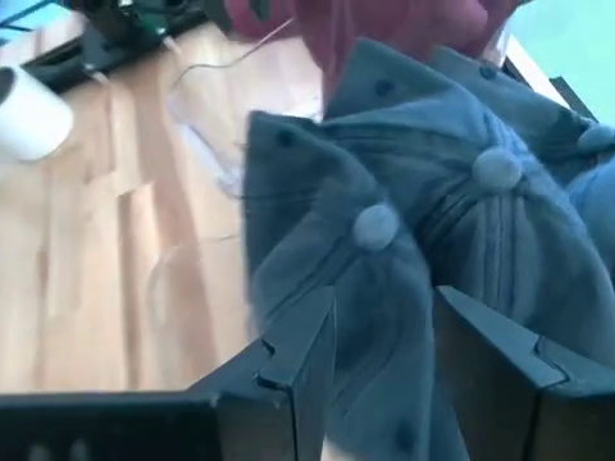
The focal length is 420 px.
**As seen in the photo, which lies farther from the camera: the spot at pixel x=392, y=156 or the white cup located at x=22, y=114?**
The white cup located at x=22, y=114 is further away.

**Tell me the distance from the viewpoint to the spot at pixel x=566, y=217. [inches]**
5.5 inches, roughly.

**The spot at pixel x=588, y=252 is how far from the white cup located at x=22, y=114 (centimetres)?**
About 60.5 centimetres apart.

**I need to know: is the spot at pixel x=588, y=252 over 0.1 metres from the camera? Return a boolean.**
true

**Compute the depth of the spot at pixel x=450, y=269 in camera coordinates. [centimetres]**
Its depth is about 15.0 centimetres.

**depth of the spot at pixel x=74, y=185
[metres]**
Around 0.533 metres.

